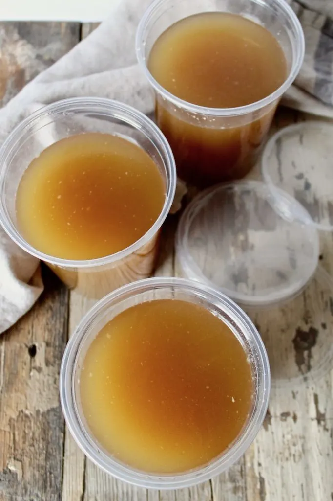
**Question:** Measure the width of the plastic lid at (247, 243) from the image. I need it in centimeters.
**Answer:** Roughly 11 cm

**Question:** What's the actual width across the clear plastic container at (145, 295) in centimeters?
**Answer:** Roughly 13 cm

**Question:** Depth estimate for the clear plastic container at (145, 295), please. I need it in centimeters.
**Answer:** Roughly 54 cm

